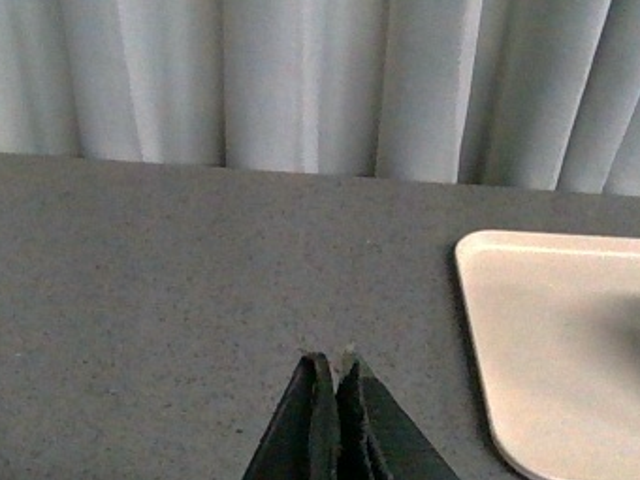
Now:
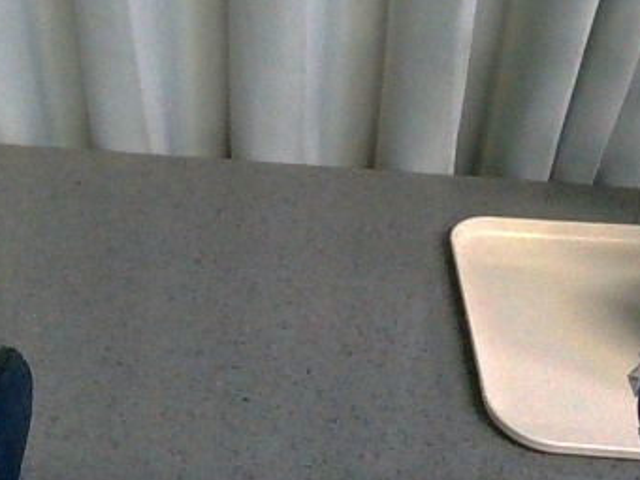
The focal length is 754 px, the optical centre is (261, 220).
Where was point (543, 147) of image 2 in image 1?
[550, 154]
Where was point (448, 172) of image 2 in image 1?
[452, 180]
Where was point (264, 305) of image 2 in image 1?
[259, 327]
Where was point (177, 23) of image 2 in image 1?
[169, 26]
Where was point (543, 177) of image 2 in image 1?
[550, 186]
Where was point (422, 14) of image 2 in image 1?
[425, 17]
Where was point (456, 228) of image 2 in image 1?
[460, 242]
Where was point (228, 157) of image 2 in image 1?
[223, 164]
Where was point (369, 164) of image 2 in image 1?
[370, 172]
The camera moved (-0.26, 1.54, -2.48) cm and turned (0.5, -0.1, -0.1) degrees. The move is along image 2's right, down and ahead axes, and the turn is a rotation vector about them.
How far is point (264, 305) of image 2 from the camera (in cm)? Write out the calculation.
Match in image 1: (259, 327)
Lens distortion: small
Corrected for the turn = (259, 327) rotated by (-0.5, 0.1, 0.1) degrees = (260, 334)
Disparity in y = 334 − 305 = 29 px
Pixels from centre = 334 − 220 = 114 px
Depth = (focal length × move down − pixels from centre × move ahead) / disparity = (754 × 1.54 − 114 × (-2.48)) / 29 = (1161.16 − (-282.72)) / 29 = 1443.88 / 29 = 49.8 cm
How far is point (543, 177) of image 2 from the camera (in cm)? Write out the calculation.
Match in image 1: (550, 186)
Lens distortion: small
Corrected for the turn = (550, 186) rotated by (-0.5, 0.1, 0.1) degrees = (551, 193)
Disparity in y = 193 − 177 = 16 px
Pixels from centre = 193 − 220 = -27 px
Depth = (focal length × move down − pixels from centre × move ahead) / disparity = (754 × 1.54 − (-27) × (-2.48)) / 16 = (1161.16 − 66.96) / 16 = 1094.2 / 16 = 68.4 cm
